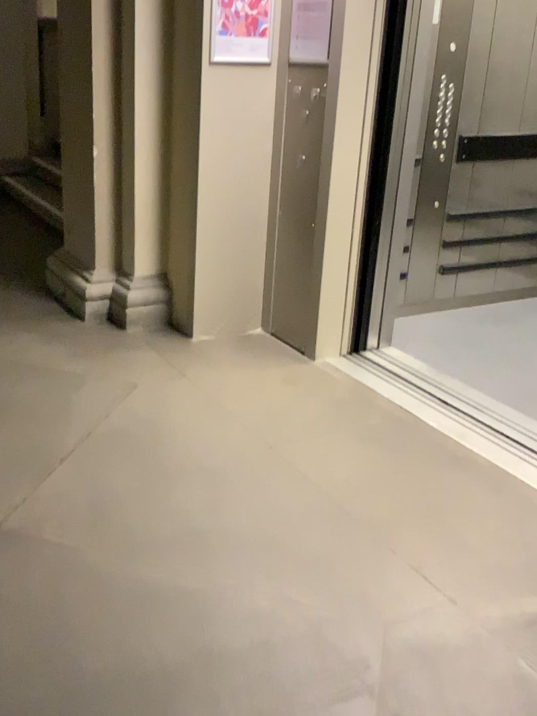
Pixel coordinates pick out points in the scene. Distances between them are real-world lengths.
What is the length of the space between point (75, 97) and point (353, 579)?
306cm

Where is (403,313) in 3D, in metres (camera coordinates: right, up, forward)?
(0.74, 0.25, 4.59)

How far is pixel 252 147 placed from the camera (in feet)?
12.9

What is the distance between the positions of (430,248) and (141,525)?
2.61 metres

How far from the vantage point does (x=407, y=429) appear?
10.9 feet

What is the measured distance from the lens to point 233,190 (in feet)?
13.1

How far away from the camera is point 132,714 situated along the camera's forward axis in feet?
6.09

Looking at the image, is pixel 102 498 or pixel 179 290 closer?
pixel 102 498

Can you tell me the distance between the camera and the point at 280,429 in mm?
3264

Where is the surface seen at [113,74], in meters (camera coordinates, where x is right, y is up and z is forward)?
(-0.76, 1.39, 3.97)

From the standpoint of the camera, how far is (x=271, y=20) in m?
3.69

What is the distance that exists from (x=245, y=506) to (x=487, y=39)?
289 cm

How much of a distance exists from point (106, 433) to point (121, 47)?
1.96 meters

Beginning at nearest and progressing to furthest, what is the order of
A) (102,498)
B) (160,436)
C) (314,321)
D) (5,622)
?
(5,622) < (102,498) < (160,436) < (314,321)

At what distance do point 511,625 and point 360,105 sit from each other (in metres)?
2.26

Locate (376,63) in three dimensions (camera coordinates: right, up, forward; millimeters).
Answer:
(466, 1276, 3544)

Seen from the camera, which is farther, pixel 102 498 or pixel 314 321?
pixel 314 321

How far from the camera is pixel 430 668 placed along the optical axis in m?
2.07

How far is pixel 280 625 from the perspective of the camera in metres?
2.17

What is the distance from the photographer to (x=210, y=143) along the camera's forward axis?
389 centimetres

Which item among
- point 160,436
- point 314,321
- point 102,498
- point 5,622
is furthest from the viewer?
point 314,321

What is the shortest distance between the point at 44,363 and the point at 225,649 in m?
2.00
